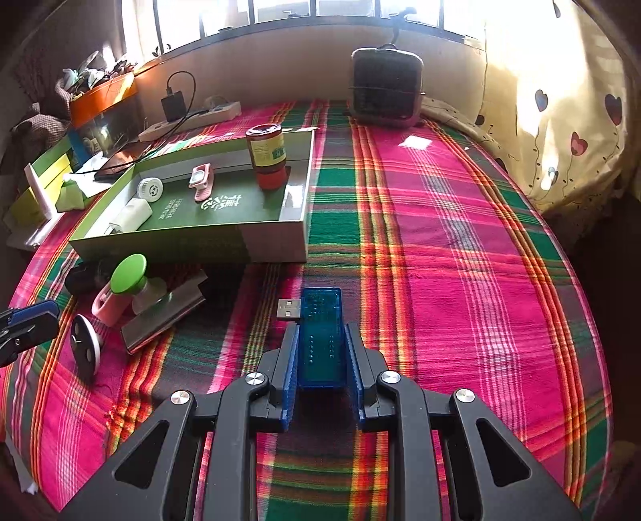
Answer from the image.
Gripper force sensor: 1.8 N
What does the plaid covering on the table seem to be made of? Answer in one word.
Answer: Fabric
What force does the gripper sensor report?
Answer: The gripper sensor reports a force of 1.8 N.
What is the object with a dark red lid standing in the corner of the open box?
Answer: It is a small jar with a label around it.
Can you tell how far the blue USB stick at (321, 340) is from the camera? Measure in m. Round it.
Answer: 0.12 meters
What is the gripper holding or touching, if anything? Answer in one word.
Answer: USB
